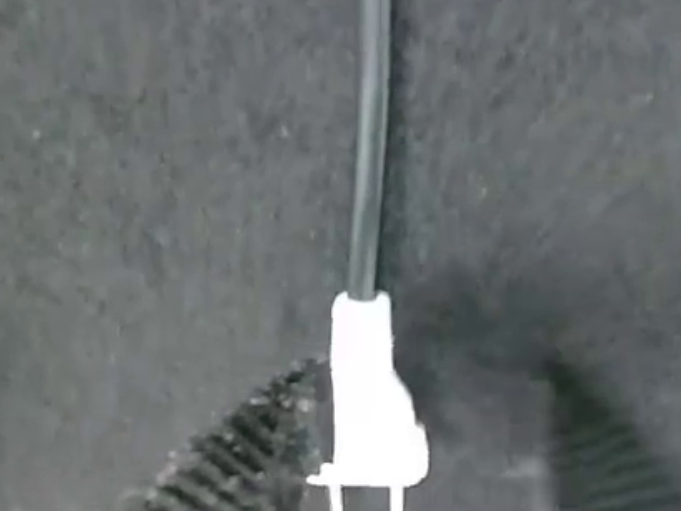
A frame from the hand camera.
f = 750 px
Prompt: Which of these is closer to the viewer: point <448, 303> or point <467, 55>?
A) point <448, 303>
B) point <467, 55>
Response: B) point <467, 55>

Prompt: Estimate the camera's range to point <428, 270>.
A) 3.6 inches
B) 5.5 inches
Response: B) 5.5 inches

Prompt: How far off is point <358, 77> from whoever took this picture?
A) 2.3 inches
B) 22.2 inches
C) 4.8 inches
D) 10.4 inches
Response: C) 4.8 inches

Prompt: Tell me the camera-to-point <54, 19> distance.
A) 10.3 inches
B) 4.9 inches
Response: B) 4.9 inches

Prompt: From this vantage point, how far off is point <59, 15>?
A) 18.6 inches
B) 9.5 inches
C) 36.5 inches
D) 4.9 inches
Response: D) 4.9 inches

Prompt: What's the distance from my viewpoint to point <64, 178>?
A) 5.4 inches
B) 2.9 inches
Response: A) 5.4 inches

